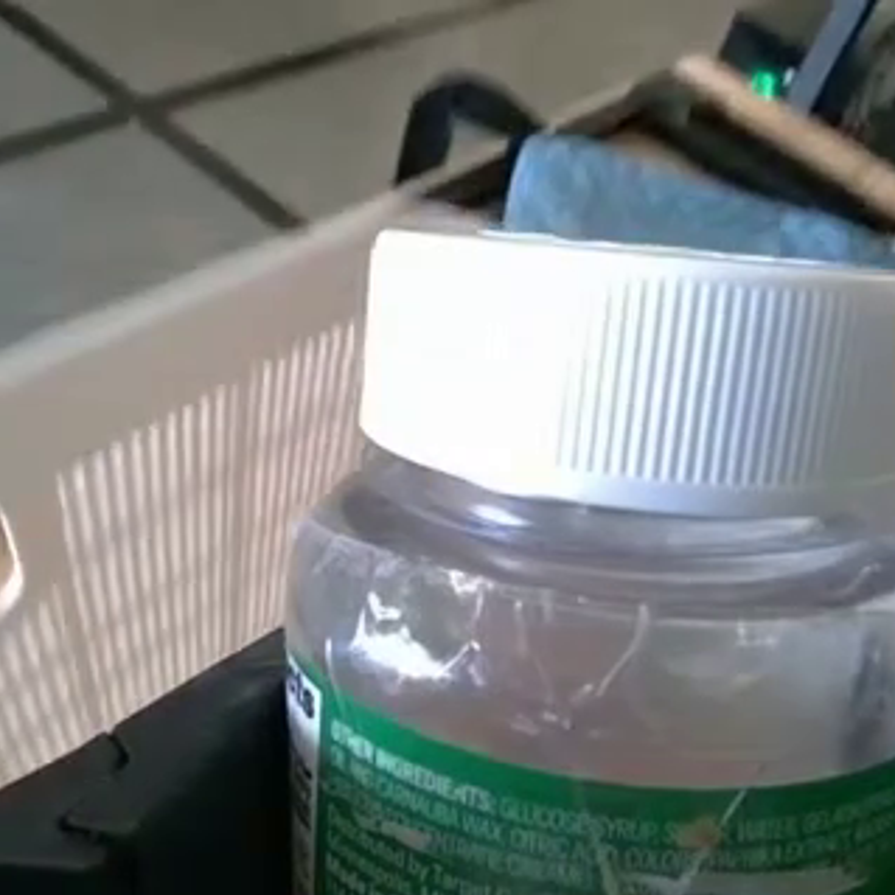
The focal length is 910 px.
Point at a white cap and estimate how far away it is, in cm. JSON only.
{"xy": [652, 354], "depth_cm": 6.1}
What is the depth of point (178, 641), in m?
0.214
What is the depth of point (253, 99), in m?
2.187
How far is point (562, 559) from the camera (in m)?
0.065
